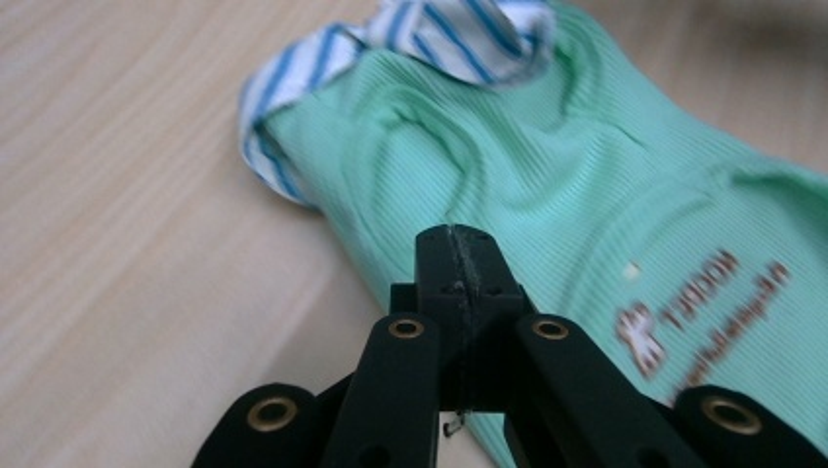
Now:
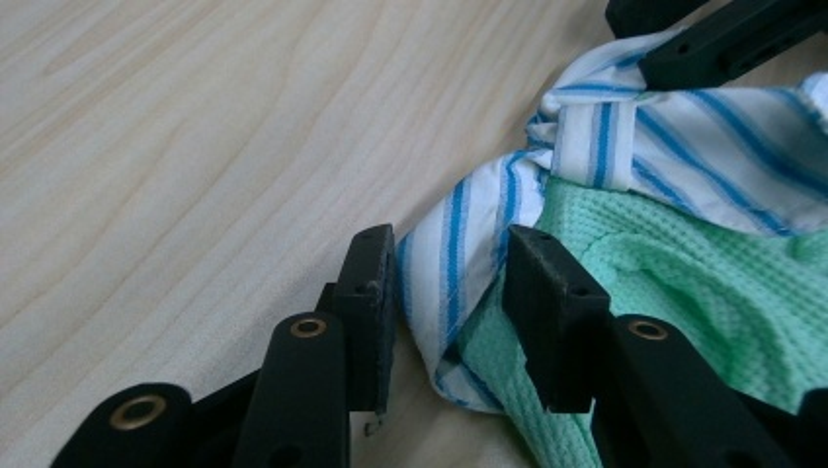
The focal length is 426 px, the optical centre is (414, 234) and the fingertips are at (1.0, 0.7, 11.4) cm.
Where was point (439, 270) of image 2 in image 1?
[265, 87]
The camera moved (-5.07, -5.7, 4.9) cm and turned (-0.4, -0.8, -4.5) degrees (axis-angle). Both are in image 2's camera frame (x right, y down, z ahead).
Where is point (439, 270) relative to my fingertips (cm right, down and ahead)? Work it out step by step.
In image 1: (265, 87)
Lens distortion: small
With the camera's turn undone = (265, 87) rotated by (0.4, 0.8, 4.5) degrees = (283, 73)
Disparity in y = 73 - 270 = -197 px
Pixels from centre = 73 - 234 = -161 px
Depth = (focal length * move down - pixels from centre * move ahead) / disparity = (426 * (-5.7) - (-161) * 4.9) / (-197) = (-2428.2 - (-788.9)) / (-197) = -1639.3 / (-197) = 8.3 cm
Right of the camera = (x - centre x) * depth / focal length = (439 - 414) * 8.3 / 426 = 0.5 cm
Down from the camera = (y - centre y) * depth / focal length = (270 - 234) * 8.3 / 426 = 0.7 cm
From the fingertips = (right, down, depth) - fingertips = (0.5, 0.7, 8.3) - (1.0, 0.7, 11.4) = (-0.5, 0.0, -3.1) cm
Between the fingers? maybe
